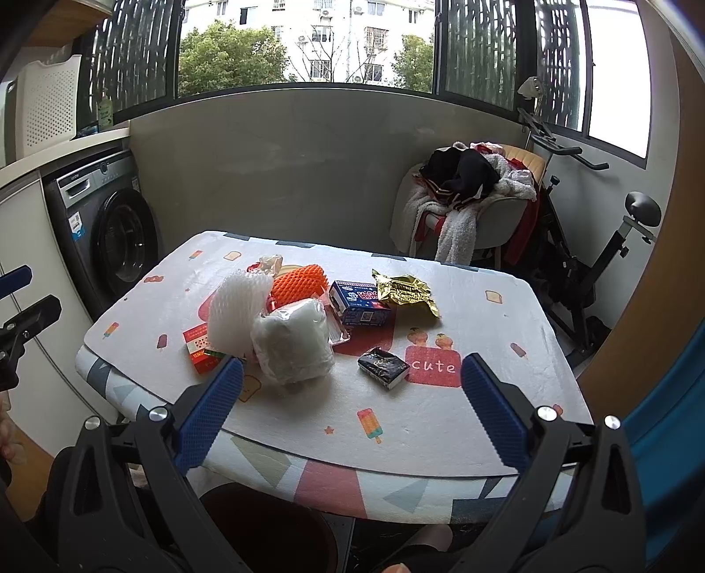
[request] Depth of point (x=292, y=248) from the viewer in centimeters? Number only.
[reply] 70.8
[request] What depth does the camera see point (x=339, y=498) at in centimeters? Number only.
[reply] 23.5
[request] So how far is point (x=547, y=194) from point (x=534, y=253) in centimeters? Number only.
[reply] 31.8
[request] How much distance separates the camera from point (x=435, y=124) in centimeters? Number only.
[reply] 120.4
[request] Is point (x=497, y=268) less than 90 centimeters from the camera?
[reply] no
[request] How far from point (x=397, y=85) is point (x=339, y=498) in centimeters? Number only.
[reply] 168.7
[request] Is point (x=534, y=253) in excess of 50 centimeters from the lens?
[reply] yes
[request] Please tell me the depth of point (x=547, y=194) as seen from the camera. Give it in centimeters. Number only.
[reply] 105.7
